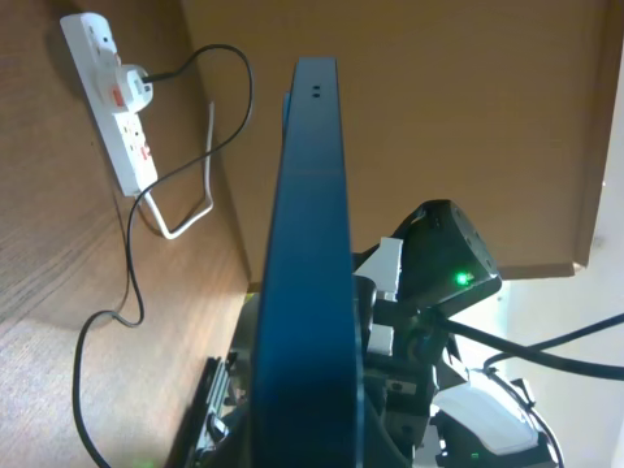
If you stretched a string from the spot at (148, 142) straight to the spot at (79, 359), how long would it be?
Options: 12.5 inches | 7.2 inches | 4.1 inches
12.5 inches
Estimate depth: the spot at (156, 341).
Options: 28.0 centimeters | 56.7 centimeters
56.7 centimeters
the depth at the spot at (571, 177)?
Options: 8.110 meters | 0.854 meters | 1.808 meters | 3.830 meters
0.854 meters
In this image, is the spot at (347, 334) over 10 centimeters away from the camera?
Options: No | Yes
No
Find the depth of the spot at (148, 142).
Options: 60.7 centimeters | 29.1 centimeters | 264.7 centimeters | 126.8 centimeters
60.7 centimeters
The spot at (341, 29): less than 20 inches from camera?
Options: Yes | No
No
